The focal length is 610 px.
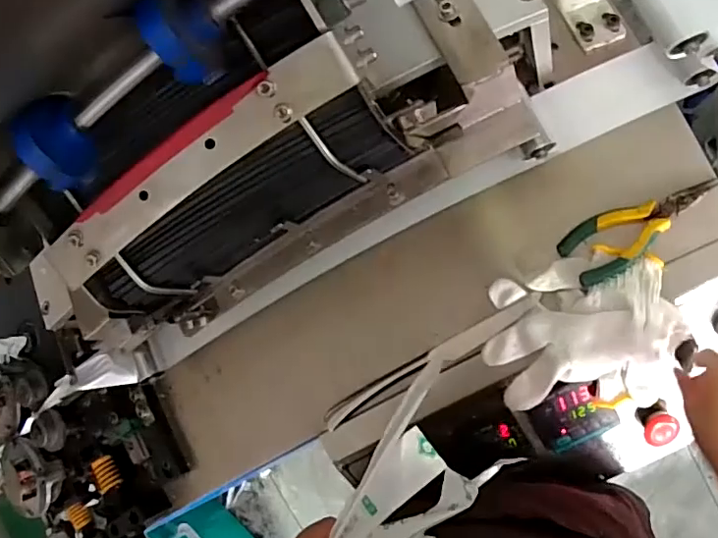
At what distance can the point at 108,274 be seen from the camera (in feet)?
1.47

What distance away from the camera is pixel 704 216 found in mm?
471

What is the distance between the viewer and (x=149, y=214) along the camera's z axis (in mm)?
408

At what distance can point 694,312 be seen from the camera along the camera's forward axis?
497 mm

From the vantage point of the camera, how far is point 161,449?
61.9 centimetres

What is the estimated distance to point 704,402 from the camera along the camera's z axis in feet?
1.30

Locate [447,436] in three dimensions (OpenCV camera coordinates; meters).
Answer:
(0.083, 0.158, 0.549)

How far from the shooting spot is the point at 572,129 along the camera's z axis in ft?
1.59

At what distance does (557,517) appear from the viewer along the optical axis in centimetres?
38.1

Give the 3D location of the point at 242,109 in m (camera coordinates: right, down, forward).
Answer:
(-0.077, -0.103, 0.373)

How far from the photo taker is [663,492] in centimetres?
92.8
